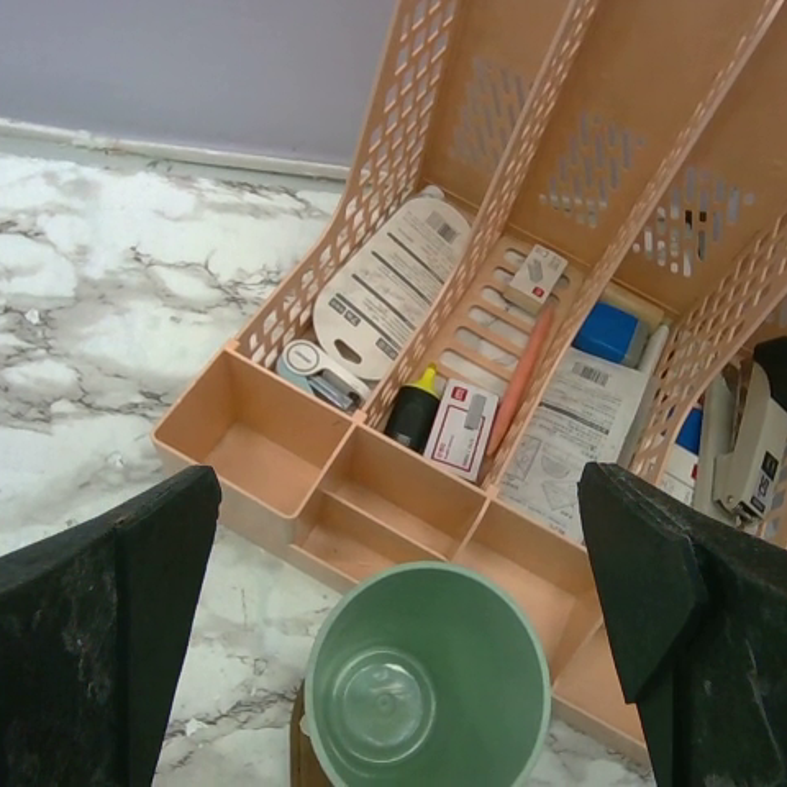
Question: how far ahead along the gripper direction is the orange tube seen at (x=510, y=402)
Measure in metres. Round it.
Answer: 0.20 metres

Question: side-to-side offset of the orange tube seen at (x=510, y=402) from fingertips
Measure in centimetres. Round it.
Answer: 7 centimetres right

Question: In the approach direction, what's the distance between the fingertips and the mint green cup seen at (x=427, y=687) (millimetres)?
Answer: 16 millimetres

